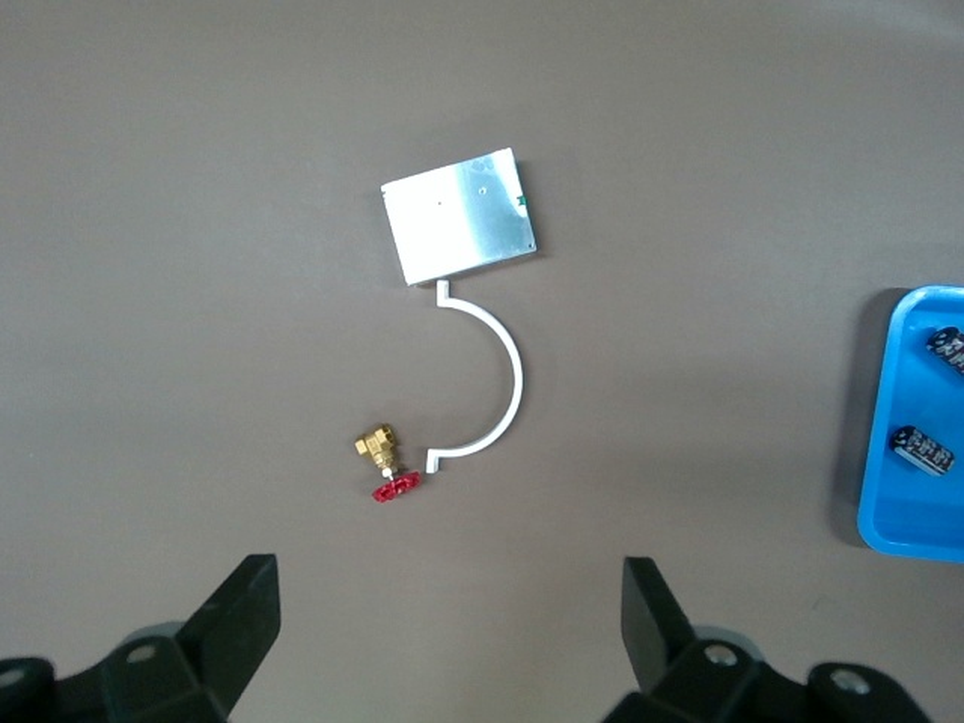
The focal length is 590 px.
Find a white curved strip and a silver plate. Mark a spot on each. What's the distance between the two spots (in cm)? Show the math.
White curved strip: pixel (446, 302), depth: about 58.3 cm
Silver plate: pixel (460, 214), depth: about 55.7 cm
Offset across the image: about 8.2 cm
Depth offset = 58.3 - 55.7 = 2.6 cm
Distance = sqrt(offset across the image^2 + depth offset^2) = sqrt(8.2^2 + 2.6^2) = 8.6 cm
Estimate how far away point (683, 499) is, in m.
0.607
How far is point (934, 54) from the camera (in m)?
0.538
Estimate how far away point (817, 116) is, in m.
0.553
